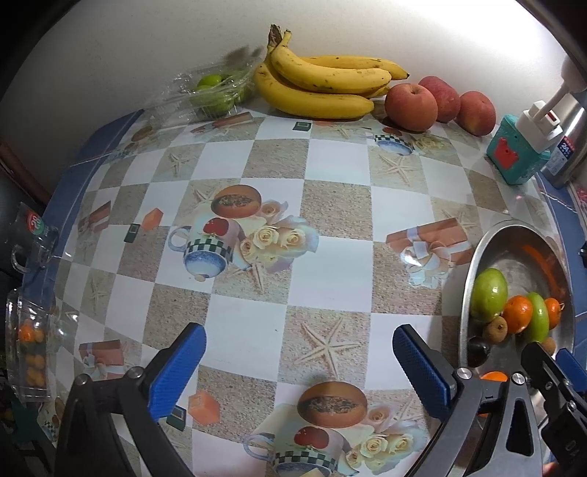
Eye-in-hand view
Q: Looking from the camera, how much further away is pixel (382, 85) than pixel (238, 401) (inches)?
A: 2.5
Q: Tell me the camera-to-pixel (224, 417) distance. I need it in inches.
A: 5.6
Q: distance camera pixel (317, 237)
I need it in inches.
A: 7.6
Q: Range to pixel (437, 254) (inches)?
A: 7.1
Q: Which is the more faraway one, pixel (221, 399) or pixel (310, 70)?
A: pixel (310, 70)
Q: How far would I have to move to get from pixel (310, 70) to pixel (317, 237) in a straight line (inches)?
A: 8.4
